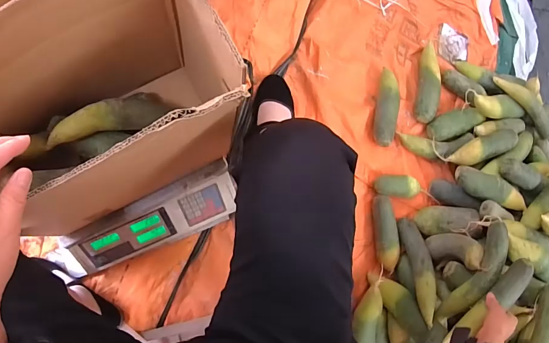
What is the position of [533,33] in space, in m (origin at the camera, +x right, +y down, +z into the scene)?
(0.929, -0.453, 1.009)

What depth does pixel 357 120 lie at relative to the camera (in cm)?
85.1

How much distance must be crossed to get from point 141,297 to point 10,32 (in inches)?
22.43

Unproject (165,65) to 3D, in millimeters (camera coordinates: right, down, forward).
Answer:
(-186, -186, 619)

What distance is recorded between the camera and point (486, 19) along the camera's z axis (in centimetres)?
97.2

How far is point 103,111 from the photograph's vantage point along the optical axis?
19.89 inches

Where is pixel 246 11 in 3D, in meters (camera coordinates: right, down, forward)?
(-0.053, -0.369, 0.813)

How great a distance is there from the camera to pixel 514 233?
0.686 metres

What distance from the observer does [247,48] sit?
813 mm

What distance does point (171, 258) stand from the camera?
2.353 feet

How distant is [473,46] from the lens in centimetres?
98.6

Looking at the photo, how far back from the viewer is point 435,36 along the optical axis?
94.3 cm

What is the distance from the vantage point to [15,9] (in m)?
0.293
